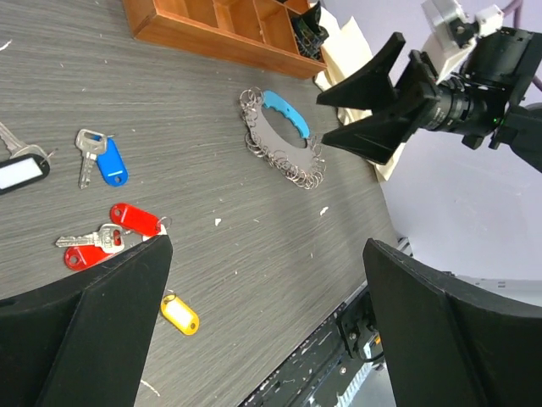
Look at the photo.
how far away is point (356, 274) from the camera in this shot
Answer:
approx. 23.7 inches
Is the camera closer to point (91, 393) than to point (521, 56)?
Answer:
yep
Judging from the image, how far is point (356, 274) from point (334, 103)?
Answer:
approx. 12.4 inches
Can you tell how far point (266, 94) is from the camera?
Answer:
approx. 19.9 inches
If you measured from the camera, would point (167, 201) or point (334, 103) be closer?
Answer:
point (167, 201)
